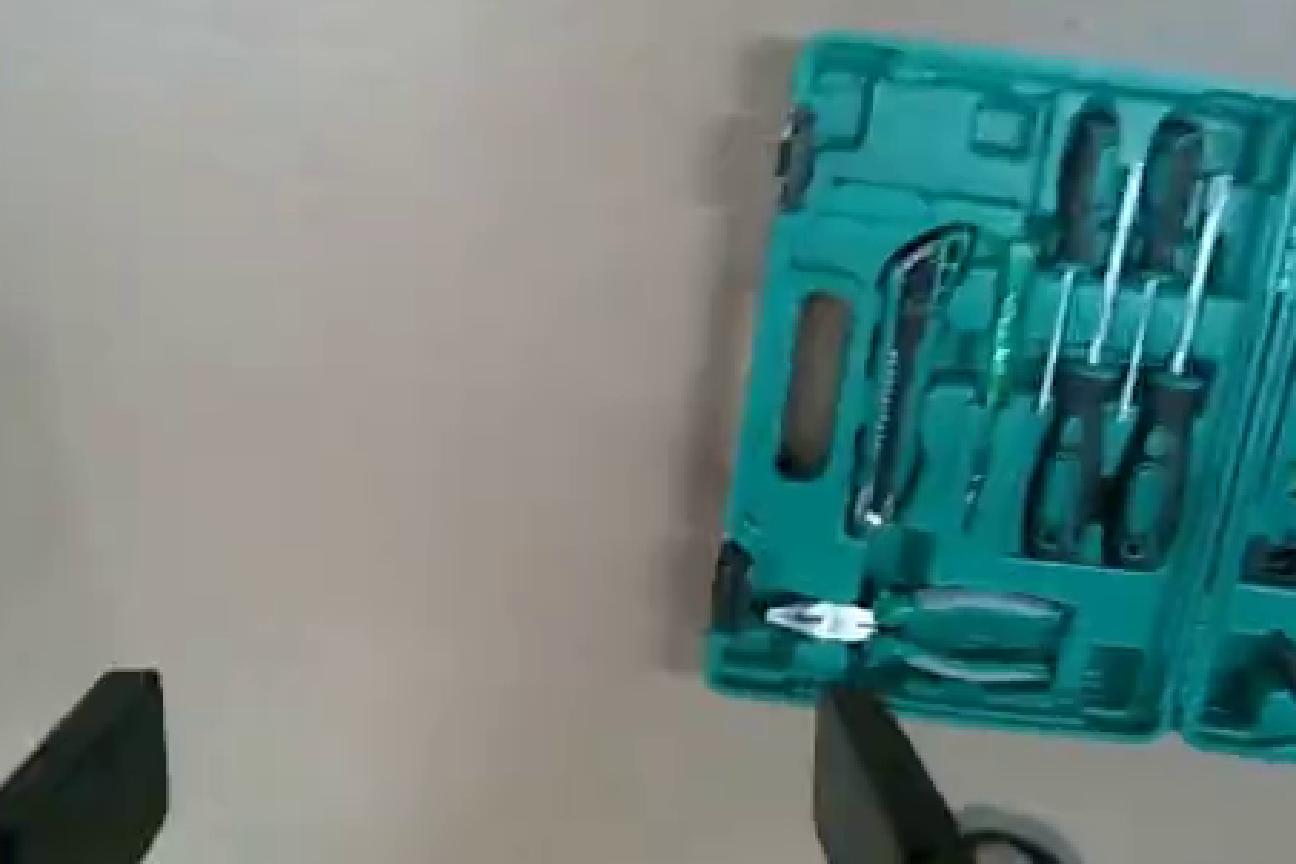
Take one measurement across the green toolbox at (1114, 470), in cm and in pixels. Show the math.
True size ≈ 35.1 cm
Edge pixels: (1083, 733), (1161, 79)
Size in pixels = √((1161 − 1083)² + (733 − 79)²) = 659 px
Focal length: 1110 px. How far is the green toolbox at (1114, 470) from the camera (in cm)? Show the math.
Distance = focal length × true size ÷ size in pixels = 1110 × 35.1 ÷ 659 = 59.1 cm
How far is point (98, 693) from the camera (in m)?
0.14
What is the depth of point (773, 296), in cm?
56.9
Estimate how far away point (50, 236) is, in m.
0.60
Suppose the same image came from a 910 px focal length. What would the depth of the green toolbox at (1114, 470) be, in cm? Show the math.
Distance = focal length × true size ÷ size in pixels = 910 × 35.1 ÷ 659 = 48.5 cm
